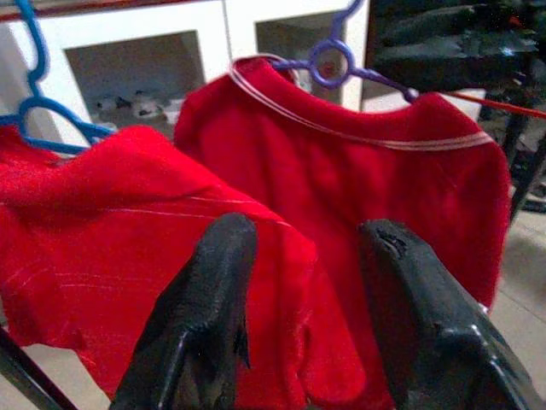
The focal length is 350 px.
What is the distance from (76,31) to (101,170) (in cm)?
52.0

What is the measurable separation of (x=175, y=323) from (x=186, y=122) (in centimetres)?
31.2

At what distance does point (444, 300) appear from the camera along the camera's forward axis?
0.206 feet

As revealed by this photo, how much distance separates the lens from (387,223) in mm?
89

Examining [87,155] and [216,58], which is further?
[216,58]

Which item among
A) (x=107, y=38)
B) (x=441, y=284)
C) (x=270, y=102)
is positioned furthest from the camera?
(x=107, y=38)

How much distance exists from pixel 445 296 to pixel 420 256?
0.036 feet

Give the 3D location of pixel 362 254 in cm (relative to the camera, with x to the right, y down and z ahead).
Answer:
(2.3, 1.3, 9.2)

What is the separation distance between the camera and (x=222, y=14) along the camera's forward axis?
682mm

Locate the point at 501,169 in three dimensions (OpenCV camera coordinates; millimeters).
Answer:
(165, -26, 248)

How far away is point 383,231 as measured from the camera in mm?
85

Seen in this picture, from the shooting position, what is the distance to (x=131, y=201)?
8.16 inches

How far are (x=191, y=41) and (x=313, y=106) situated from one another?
51.9cm

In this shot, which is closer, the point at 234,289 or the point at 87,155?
the point at 234,289

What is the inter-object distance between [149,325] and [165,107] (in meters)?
0.84

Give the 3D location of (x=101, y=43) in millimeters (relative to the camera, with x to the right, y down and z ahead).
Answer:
(-313, -290, 619)

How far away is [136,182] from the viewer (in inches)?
7.79

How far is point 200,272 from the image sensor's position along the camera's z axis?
7.0 centimetres

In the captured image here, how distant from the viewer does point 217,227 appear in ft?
0.28

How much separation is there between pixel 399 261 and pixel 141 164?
16.1cm

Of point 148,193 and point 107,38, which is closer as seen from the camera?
point 148,193

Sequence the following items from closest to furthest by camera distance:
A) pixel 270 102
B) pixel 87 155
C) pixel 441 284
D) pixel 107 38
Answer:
pixel 441 284, pixel 87 155, pixel 270 102, pixel 107 38

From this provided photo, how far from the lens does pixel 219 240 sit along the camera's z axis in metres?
0.08
